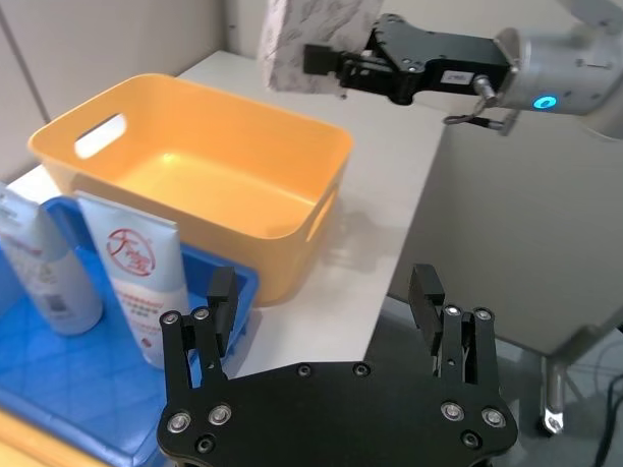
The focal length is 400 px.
(1) Along the viewing direction, how far away is pixel (378, 296)? Reply in plain English.
Solution: The estimated depth of pixel (378, 296) from the camera is 47.1 cm.
(2) I'd like to know the distance between pixel (245, 155) and pixel (71, 154). Reply in plain English.
Solution: Pixel (245, 155) and pixel (71, 154) are 21.1 cm apart.
(3) Can you estimate how far pixel (445, 337) is from pixel (378, 296)? Reply in plain English.
Solution: Taking depth into account, pixel (378, 296) and pixel (445, 337) are 33.3 cm apart.
(4) Estimate depth: pixel (245, 155). Reply in plain English.
Solution: Pixel (245, 155) lies at roughly 55.5 cm from the camera.
(5) Please compute the straight-line distance between pixel (358, 44) and pixel (444, 58). Reply in plain English.
Solution: distance from pixel (358, 44) to pixel (444, 58) is roughly 5.9 cm
(6) What distance is pixel (582, 288) from the camera at? Reply in plain English.
Solution: From the viewpoint of this photo, pixel (582, 288) is 105.1 cm away.
